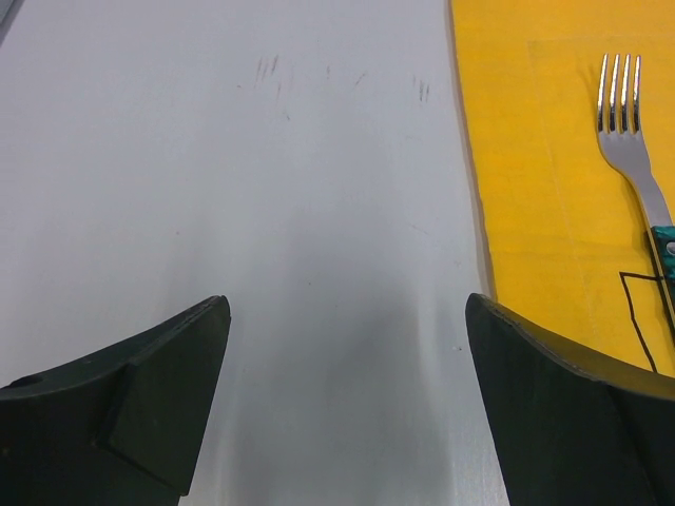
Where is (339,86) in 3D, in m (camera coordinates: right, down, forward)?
(-0.002, -0.096, 0.237)

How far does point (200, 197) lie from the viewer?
208 mm

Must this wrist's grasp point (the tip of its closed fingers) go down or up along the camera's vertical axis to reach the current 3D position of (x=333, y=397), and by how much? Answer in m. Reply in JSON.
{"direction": "down", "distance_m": 0.041}

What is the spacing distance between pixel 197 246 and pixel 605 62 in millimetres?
253

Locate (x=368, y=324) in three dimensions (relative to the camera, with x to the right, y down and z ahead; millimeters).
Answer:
(11, 31, 183)

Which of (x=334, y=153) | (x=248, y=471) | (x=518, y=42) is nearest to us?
(x=248, y=471)

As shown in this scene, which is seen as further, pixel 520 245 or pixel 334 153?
pixel 334 153

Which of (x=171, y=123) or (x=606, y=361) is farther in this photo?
(x=171, y=123)

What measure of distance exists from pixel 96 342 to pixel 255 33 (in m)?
0.199

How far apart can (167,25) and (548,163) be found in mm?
244

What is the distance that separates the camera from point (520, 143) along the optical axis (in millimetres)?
220

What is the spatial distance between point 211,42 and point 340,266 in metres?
0.168

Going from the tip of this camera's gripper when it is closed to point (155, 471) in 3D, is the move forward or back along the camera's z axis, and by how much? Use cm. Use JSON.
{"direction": "back", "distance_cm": 5.5}

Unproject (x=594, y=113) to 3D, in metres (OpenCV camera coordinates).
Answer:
(0.141, -0.079, 0.228)

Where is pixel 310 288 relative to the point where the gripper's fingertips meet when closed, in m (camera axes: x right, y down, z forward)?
(-0.016, -0.003, 0.040)

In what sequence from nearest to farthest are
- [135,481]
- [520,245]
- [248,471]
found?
[135,481] < [248,471] < [520,245]

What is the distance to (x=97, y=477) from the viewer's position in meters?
0.074

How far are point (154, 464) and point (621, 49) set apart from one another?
12.43 inches

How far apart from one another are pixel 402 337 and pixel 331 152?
4.07 inches

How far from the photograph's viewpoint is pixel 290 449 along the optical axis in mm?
162

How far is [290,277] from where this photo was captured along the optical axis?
191 millimetres

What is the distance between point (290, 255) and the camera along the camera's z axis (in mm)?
195

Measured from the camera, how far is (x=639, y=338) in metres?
0.178

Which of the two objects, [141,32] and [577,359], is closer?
[577,359]

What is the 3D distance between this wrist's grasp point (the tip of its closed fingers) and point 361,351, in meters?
0.037

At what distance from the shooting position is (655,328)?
7.09 inches

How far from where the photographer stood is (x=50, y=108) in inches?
9.11
